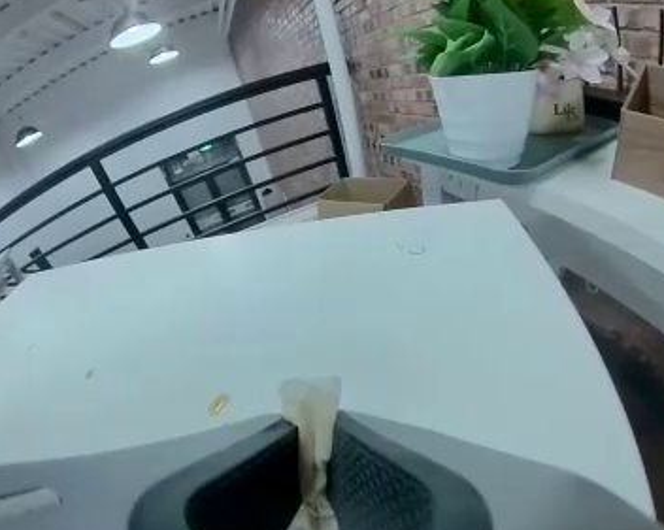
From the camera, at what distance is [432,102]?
1.044m

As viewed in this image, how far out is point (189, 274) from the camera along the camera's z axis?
240 mm

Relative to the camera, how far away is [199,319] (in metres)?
0.185

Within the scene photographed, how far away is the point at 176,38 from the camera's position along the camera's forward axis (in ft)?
13.562

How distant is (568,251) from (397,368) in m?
0.229

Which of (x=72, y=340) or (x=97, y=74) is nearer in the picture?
(x=72, y=340)

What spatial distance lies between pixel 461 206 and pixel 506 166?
9.1 cm

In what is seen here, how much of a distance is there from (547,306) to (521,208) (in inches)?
6.95

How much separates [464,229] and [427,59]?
20.3 centimetres

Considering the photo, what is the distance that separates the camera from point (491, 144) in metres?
0.242

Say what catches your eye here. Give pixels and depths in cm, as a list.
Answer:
- black railing (168, 170): 536.3 cm

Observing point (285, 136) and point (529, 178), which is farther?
point (285, 136)

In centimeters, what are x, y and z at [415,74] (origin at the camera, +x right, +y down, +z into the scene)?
(35.5, -79.8, 104.9)

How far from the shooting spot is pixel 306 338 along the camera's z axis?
0.494 ft

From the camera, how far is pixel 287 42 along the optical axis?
6.879 feet

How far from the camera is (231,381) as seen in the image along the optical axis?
0.450ft

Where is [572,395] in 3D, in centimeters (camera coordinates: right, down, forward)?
(9.7, 5.2, 9.0)

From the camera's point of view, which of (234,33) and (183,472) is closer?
(183,472)
